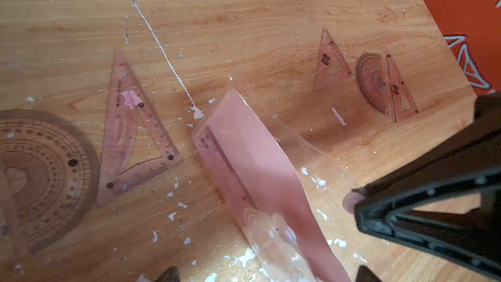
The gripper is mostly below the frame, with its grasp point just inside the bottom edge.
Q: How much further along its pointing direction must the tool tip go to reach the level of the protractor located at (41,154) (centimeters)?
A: 7.1 cm
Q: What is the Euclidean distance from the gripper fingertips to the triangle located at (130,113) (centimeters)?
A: 16.8 cm
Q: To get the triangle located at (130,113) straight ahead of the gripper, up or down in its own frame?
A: up
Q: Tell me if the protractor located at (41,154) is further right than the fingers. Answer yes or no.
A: no
